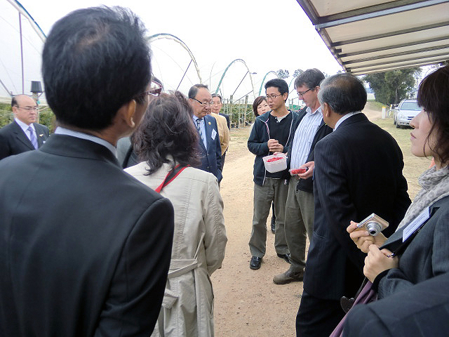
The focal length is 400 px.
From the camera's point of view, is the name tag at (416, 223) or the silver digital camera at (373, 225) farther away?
The silver digital camera.

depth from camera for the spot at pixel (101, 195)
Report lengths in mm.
About 792 mm.

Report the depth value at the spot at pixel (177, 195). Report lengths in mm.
About 1168 mm.

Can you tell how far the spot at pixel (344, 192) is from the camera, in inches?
About 55 in.

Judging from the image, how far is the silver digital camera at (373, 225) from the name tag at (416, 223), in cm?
About 20 cm.

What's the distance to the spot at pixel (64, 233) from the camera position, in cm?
About 78 cm.

